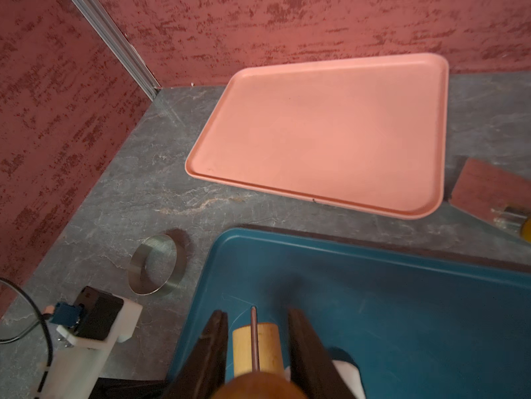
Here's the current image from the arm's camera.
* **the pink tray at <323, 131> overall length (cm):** 38.3
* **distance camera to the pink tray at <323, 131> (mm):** 354
